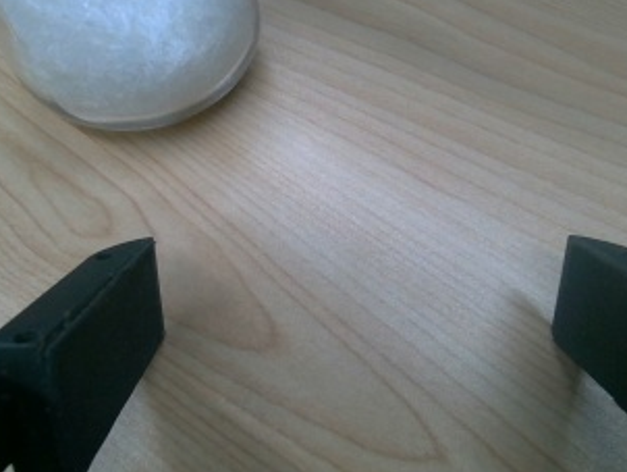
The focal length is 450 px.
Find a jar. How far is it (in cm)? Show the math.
Pixel: (127, 46)
Opposite edges: (5, 53), (252, 53)
Span in pixels = 252 - 5 = 247 px
True span ≈ 7.3 cm
Depth = focal length · true span / span in pixels = 450 · 7.3 / 247 = 13.3 cm
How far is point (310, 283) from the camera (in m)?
0.126
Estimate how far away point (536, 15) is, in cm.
18.9
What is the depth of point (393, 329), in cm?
12.0
